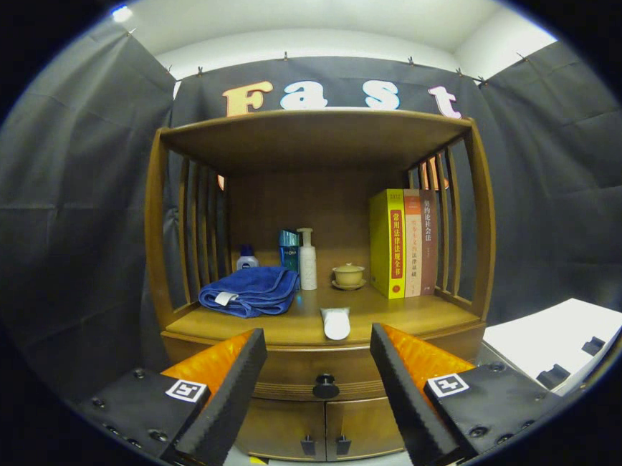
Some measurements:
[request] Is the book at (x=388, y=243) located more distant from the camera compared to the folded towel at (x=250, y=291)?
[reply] yes
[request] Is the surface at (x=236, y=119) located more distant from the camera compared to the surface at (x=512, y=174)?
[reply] no
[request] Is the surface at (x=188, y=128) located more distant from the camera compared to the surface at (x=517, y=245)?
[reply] no
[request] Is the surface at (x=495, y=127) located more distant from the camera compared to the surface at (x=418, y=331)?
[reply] yes
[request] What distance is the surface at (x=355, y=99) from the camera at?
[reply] ~113.7 centimeters
